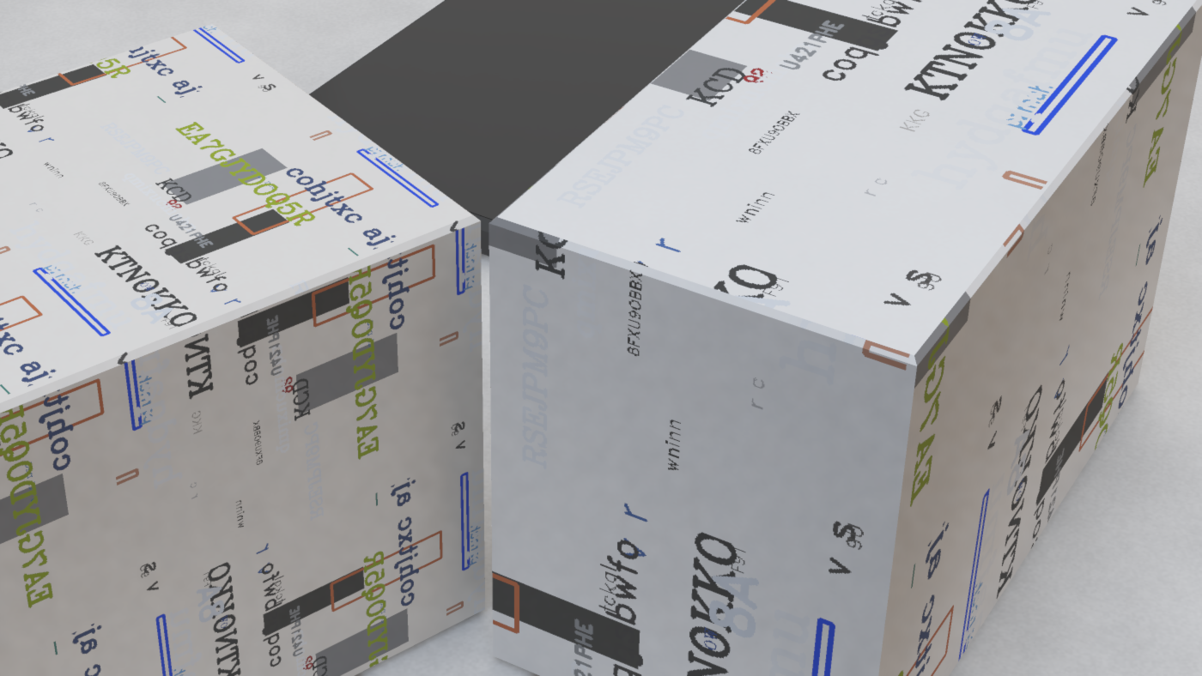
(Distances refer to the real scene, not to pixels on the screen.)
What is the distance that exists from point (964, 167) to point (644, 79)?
170mm

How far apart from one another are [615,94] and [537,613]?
0.162m

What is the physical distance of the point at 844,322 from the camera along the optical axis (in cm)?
28.4

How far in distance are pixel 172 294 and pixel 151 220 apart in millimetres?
18

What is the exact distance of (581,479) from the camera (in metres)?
0.318

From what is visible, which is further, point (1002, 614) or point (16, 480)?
point (1002, 614)

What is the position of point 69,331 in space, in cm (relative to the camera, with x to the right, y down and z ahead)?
(-6.7, -0.1, 29.0)

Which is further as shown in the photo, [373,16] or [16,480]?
[373,16]

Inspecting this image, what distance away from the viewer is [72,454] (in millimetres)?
288

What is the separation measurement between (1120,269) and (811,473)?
0.301 feet

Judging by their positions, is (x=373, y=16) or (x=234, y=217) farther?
(x=373, y=16)

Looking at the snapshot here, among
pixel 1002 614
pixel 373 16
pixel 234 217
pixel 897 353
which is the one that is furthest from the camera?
pixel 373 16

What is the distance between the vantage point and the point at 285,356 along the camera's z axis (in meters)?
0.303

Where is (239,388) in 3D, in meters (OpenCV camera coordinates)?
(-0.047, 0.007, 0.300)

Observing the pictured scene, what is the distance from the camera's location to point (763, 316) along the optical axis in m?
0.286

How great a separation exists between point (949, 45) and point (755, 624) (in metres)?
0.092

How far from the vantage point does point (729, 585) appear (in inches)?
12.35

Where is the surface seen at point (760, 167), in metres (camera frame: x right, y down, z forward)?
(0.022, -0.023, 0.313)

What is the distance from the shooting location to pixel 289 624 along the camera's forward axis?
328mm

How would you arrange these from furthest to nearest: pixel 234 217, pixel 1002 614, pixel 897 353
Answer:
pixel 1002 614, pixel 234 217, pixel 897 353

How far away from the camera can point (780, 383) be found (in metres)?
0.291

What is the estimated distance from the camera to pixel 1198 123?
1.585ft

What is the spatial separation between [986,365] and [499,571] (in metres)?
0.078
